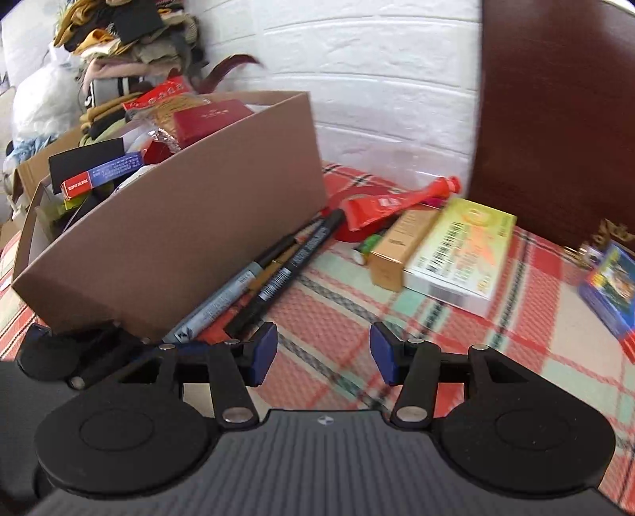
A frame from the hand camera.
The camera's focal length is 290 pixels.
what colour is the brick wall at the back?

the brick wall is white.

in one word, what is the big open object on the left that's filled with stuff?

box

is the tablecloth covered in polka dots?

no, it's plaid

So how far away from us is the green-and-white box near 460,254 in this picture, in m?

0.207 metres

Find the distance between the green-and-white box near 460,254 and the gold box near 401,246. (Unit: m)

0.047 metres

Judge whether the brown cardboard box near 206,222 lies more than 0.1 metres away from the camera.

yep

